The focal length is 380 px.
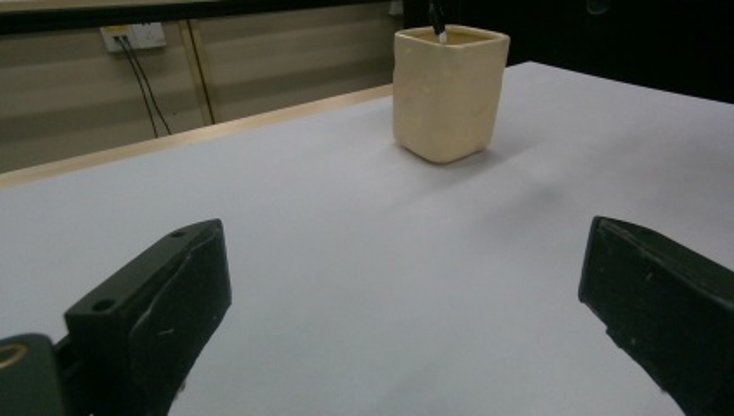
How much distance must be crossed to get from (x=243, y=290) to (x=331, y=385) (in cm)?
8.5

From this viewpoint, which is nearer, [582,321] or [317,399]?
[317,399]

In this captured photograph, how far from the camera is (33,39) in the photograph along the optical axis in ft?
3.44

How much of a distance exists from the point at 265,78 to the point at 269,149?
50.60 inches

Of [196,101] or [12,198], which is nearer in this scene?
[12,198]

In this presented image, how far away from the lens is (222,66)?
141.7 cm

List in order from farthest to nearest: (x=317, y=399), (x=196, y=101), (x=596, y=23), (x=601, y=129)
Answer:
1. (x=196, y=101)
2. (x=596, y=23)
3. (x=601, y=129)
4. (x=317, y=399)

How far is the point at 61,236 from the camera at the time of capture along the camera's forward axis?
0.900 feet

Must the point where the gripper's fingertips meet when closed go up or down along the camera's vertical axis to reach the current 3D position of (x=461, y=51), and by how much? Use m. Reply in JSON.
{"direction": "up", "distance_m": 0.132}

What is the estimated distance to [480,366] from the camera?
187 mm

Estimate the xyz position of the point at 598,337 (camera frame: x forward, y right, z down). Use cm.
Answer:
(20.0, 12.3, 6.9)

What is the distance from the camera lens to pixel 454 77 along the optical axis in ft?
1.00

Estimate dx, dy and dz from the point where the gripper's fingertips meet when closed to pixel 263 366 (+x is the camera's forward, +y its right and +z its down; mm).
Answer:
(74, -62, 72)

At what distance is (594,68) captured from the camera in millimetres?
1039

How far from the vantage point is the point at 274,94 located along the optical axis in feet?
5.23

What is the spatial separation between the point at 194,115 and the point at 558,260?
1455 mm

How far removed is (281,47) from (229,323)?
60.02 inches

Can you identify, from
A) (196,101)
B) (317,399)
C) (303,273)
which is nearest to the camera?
(317,399)

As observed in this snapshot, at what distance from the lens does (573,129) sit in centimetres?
43.1

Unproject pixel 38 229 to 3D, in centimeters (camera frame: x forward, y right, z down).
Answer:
(28.1, -24.8, 1.6)

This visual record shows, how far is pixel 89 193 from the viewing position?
323 millimetres

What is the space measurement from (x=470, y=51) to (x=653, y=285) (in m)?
0.27

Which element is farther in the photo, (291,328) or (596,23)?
(596,23)

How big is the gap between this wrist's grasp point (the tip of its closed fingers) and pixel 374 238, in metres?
0.16

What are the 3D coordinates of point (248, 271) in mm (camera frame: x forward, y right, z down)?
(244, -78, 41)

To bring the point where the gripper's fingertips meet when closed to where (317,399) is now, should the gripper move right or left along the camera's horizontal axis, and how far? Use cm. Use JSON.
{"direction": "left", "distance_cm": 3.3}

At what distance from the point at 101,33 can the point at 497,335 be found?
4.633ft
